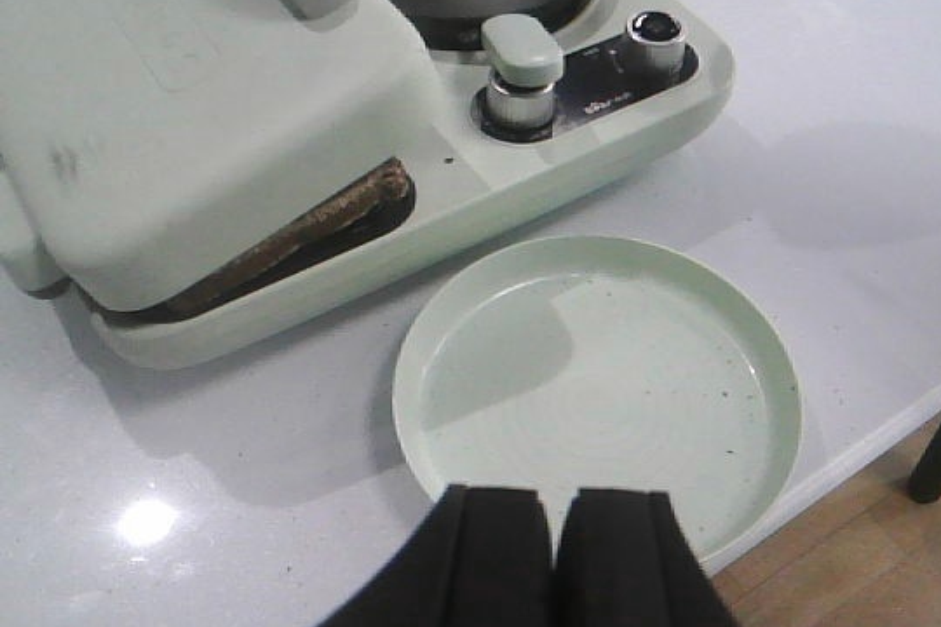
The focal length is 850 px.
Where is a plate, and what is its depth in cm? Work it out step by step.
Position in the image: (575, 363)
Edge pixels: (401, 355), (800, 421)
Span in pixels = sqrt((800 - 401)^2 + (421 - 355)^2) = 404 px
Physical span ≈ 18.4 cm
Distance from the camera = focal length * physical span / span in pixels = 850 * 18.4 / 404 = 38.7 cm
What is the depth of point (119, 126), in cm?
33.4
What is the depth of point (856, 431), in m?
0.404
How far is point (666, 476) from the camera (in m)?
0.378
